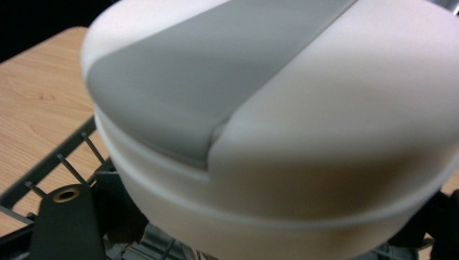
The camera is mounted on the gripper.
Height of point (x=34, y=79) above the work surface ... 0 mm
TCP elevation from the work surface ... 125 mm
